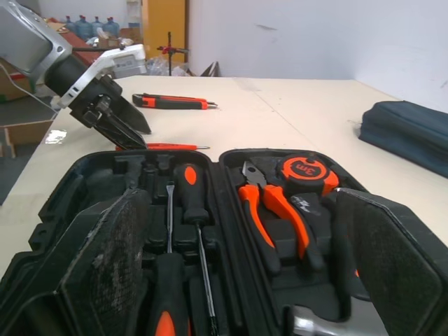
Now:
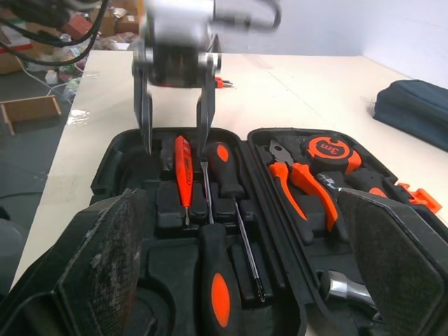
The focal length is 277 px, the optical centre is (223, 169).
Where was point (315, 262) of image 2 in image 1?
[280, 296]
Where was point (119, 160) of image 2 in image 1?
[78, 184]
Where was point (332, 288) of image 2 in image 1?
[297, 327]
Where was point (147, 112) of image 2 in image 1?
moved
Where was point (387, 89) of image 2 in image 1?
[371, 109]
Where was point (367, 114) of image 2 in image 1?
[353, 135]
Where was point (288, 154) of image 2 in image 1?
[262, 175]
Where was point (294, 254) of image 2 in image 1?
[255, 287]
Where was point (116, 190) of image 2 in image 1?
[68, 217]
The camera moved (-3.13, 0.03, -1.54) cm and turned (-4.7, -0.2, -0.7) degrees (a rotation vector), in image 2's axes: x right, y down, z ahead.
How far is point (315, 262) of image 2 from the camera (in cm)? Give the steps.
Match in image 1: (280, 296)
Lens distortion: small
Corrected for the turn = (280, 296) rotated by (4.7, 0.2, 0.7) degrees = (278, 270)
Parallax in x = 278 - 315 = -37 px
Pixels from centre = 278 - 223 = 55 px
Depth = (focal length * move right - pixels from centre * move ahead) / parallax = (277 * (-3.13) - 55 * (-1.54)) / (-37) = (-867.01 - (-84.7)) / (-37) = -782.31 / (-37) = 21.1 cm
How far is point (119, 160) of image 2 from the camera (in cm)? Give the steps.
Match in image 1: (78, 184)
Lens distortion: small
Corrected for the turn = (78, 184) rotated by (4.7, 0.2, 0.7) degrees = (79, 159)
Parallax in x = 79 - 119 = -40 px
Pixels from centre = 79 - 223 = -144 px
Depth = (focal length * move right - pixels from centre * move ahead) / parallax = (277 * (-3.13) - (-144) * (-1.54)) / (-40) = (-867.01 - 221.76) / (-40) = -1088.77 / (-40) = 27.2 cm
